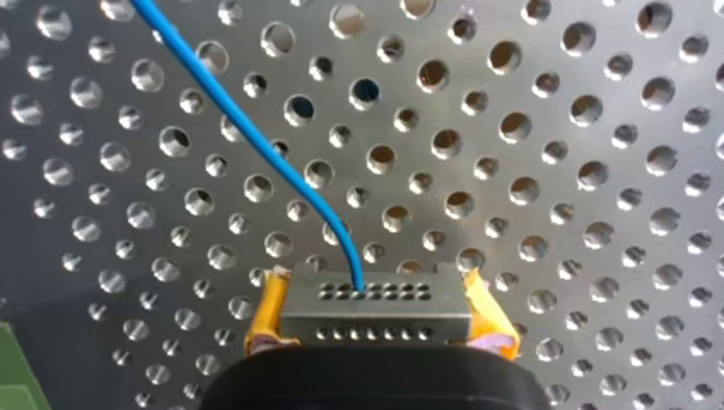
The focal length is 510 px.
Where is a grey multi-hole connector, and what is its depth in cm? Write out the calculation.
Pixel: (410, 310)
Edge pixels: (283, 305), (466, 303)
Apparent size = √((466 - 283)² + (305 - 303)²) = 183 px
Physical size ≈ 3.9 cm
Distance = focal length · physical size / apparent size = 510 · 3.9 / 183 = 10.9 cm
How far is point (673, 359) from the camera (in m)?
0.180
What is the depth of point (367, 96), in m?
0.158
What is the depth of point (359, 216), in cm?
16.4
